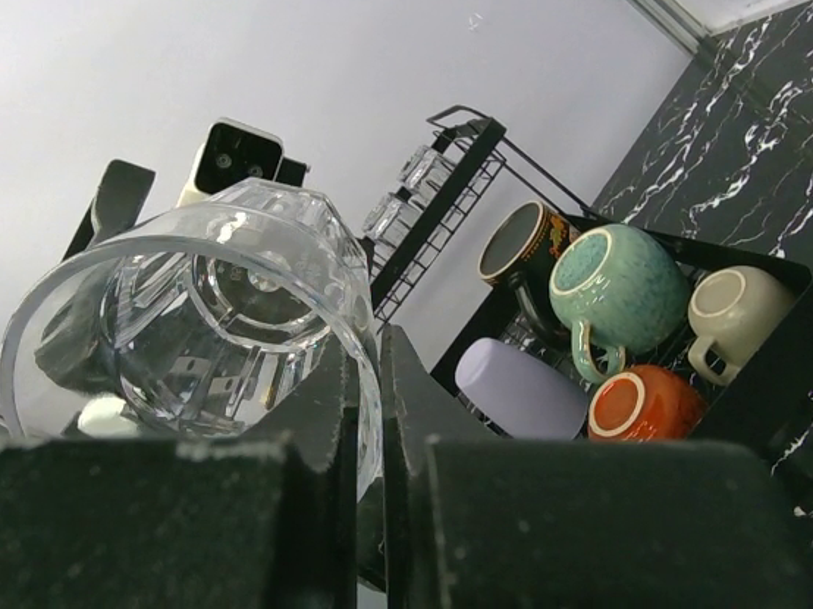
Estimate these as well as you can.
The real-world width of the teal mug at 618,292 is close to 100 millimeters.
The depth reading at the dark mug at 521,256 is 556 millimeters.
